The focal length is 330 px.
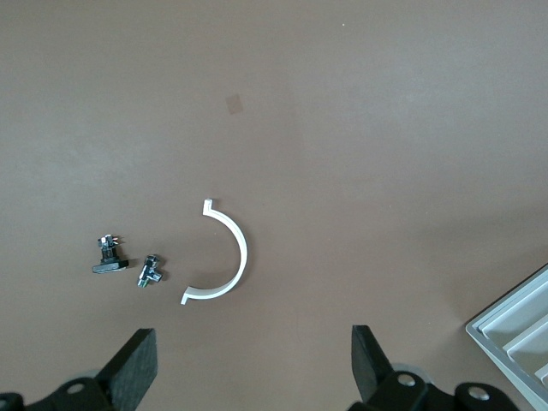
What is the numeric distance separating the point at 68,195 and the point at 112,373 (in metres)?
0.57

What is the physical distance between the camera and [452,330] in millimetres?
600

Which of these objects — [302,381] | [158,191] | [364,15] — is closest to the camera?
[364,15]

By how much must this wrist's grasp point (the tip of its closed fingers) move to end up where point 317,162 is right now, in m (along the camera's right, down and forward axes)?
(0.079, -0.141, 0.396)

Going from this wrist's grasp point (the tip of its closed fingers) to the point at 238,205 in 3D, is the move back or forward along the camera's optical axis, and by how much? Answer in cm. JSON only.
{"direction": "forward", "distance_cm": 41.5}

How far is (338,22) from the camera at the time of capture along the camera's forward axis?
1.707 ft

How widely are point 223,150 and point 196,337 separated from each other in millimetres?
355

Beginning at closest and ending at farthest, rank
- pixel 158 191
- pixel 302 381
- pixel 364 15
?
pixel 364 15 → pixel 158 191 → pixel 302 381

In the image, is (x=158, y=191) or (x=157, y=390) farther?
(x=157, y=390)

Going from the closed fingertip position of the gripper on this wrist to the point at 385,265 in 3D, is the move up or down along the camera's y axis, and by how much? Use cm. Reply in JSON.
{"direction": "down", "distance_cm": 3.8}

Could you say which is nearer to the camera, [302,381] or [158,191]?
[158,191]

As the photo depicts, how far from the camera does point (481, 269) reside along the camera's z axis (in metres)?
0.58

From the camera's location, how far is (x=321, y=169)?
22.14 inches

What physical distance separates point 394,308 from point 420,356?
0.11 meters

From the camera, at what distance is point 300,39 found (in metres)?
0.53

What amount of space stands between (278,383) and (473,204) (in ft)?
1.58

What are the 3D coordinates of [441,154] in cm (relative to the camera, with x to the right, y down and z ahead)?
(27.4, -9.1, 54.8)

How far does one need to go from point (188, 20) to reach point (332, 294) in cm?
52.3

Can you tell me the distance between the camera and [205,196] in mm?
579

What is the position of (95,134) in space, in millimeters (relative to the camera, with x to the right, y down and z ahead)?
(-312, -128, 568)

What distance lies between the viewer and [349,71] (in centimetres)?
53.3

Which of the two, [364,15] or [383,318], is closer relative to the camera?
[364,15]

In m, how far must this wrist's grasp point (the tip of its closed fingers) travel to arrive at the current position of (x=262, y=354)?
0.51

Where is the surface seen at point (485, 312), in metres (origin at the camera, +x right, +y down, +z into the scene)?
(0.368, 0.182, 0.581)

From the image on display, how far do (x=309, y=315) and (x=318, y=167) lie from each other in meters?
0.27

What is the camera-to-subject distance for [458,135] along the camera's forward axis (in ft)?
1.78

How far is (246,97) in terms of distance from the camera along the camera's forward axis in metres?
0.55
